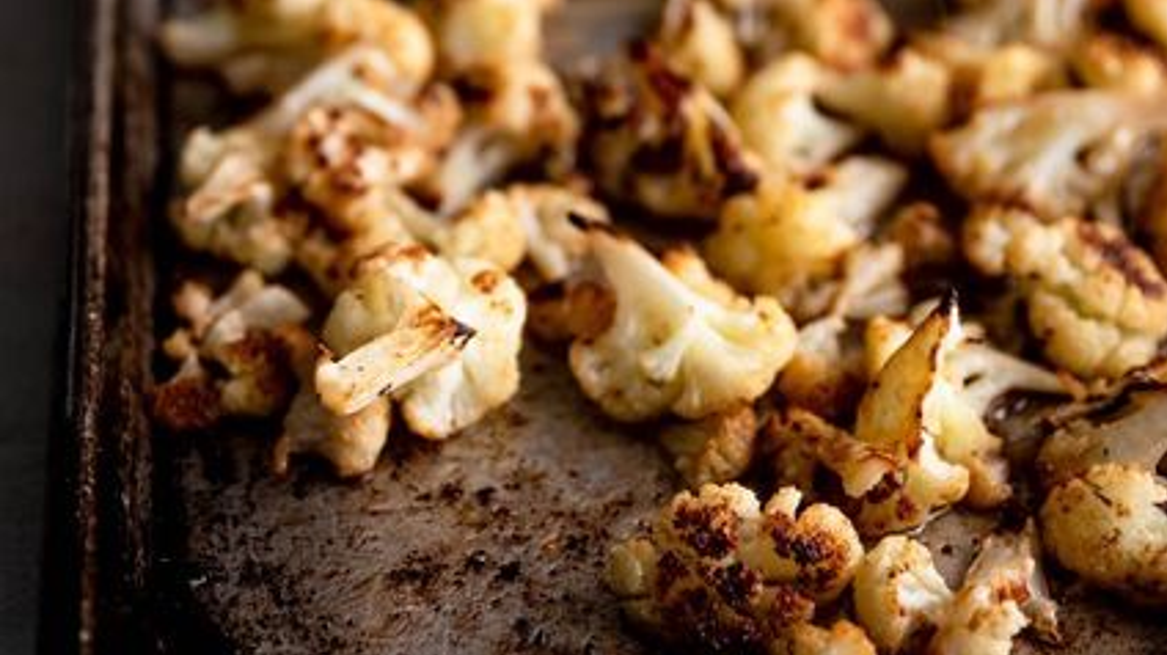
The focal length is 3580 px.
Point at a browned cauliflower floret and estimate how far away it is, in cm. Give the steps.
Pixel: (295, 28)
Edges: (161, 31), (422, 23)
Apparent size = sqrt((422 - 161)**2 + (31 - 23)**2) = 261 px
True size ~ 5.1 cm
Depth = focal length * true size / apparent size = 3580 * 5.1 / 261 = 70.0 cm
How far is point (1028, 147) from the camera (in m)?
0.657
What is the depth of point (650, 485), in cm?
60.5
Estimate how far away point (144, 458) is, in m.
0.604
